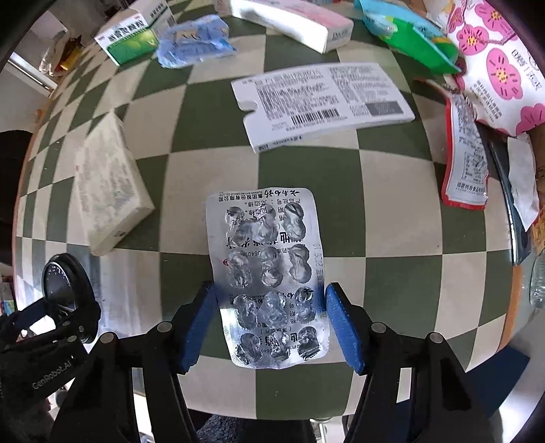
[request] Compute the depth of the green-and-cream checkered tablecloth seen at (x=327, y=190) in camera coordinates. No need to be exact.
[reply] 11 centimetres from the camera.
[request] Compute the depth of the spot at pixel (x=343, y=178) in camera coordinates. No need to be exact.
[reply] 11 centimetres from the camera.
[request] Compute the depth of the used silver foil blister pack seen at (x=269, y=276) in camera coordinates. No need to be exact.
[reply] 11 centimetres from the camera.
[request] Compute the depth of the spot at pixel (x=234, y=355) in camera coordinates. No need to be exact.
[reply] 10 centimetres from the camera.
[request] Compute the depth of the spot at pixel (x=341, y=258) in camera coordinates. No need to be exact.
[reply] 11 centimetres from the camera.
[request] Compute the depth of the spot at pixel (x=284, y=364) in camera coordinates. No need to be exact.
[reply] 10 centimetres from the camera.
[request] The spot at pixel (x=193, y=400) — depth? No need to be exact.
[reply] It's roughly 10 centimetres from the lens.
